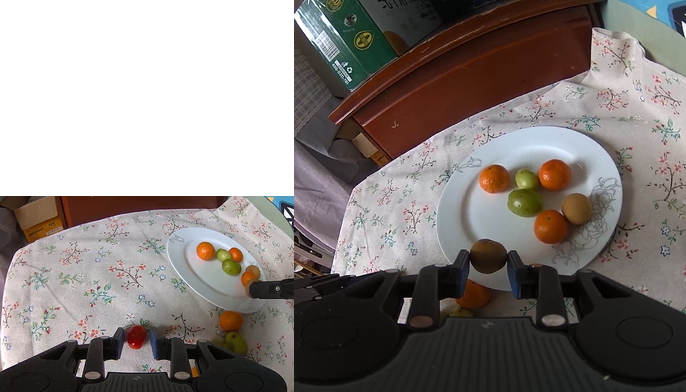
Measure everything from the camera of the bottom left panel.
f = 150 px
**Find the real distance, not the image one, between the floral cloth at pixel (97, 275) and the red tomato at pixel (136, 336). Round it. Don't use digits.**
Eleven centimetres

**For this image, determine the depth of the floral cloth at pixel (97, 275). Round it. Don't use digits.**
Twenty-two centimetres

**For my lab report, what is the width of the red tomato at pixel (136, 336)? Round it. Don't use digits.**
Two centimetres

**I'd like the distance from the camera to the red tomato at pixel (136, 336). Round it. Don't use digits.**
Fifteen centimetres

